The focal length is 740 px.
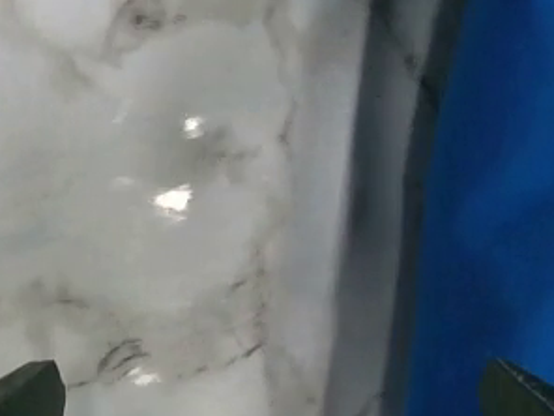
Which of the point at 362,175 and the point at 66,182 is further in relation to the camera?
the point at 362,175

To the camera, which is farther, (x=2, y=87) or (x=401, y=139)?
(x=401, y=139)

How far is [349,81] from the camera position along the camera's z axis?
21.6 centimetres

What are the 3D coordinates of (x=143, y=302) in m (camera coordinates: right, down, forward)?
(-0.035, 0.025, 0.192)

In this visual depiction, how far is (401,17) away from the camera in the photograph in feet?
0.730

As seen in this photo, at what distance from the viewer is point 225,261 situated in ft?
0.656

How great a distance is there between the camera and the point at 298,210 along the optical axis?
0.681 ft

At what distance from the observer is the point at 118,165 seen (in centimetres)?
19.3

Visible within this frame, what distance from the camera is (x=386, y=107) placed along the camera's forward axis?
0.718 ft

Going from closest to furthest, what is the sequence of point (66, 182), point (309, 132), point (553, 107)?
1. point (553, 107)
2. point (66, 182)
3. point (309, 132)

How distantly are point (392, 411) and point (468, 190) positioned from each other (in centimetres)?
7.6

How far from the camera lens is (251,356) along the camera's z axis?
0.200m

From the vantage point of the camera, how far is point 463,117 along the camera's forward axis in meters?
0.177

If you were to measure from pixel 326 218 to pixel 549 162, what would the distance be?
6.6 centimetres

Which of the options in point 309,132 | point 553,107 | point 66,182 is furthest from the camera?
point 309,132

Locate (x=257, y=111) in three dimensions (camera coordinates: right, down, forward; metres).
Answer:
(-0.005, -0.026, 0.206)

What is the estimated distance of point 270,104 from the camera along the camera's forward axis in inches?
8.17

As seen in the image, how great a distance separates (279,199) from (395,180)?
3.7 cm

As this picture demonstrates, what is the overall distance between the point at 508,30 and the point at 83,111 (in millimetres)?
106

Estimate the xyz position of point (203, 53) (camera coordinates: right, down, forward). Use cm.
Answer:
(-2.0, -4.1, 20.3)

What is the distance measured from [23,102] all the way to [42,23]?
0.020 meters

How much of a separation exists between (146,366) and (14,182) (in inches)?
2.25

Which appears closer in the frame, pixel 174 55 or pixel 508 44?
pixel 508 44
